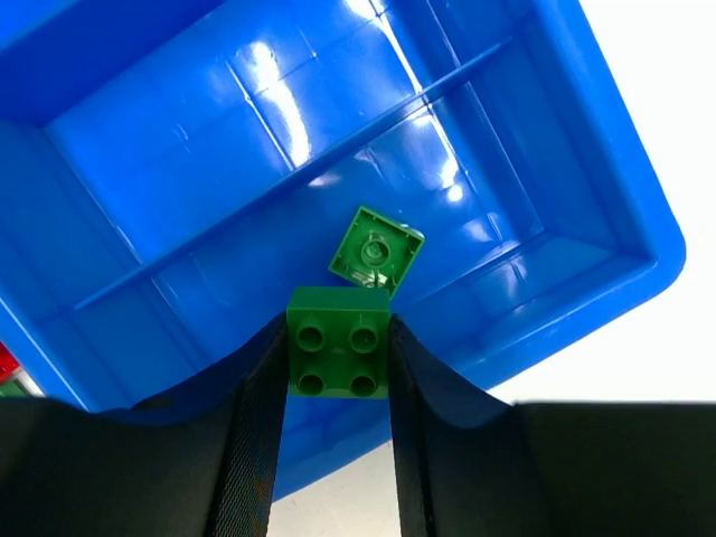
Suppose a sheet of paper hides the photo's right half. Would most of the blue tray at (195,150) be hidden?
no
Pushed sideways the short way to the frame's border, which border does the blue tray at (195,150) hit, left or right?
left
